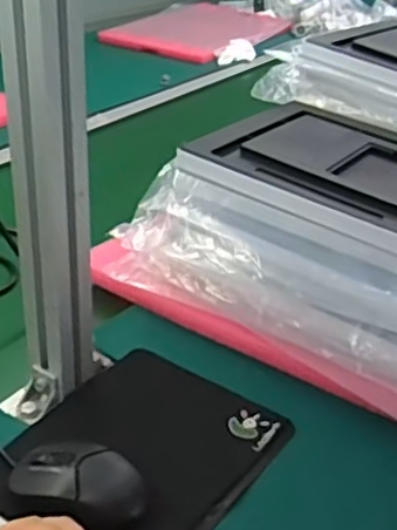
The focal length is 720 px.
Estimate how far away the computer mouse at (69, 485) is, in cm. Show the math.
Edges: (14, 464), (147, 503)
True size ≈ 10.3 cm
Apparent size = √((147 - 14)² + (503 - 464)²) = 139 px
Depth = focal length · true size / apparent size = 720 · 10.3 / 139 = 53.4 cm
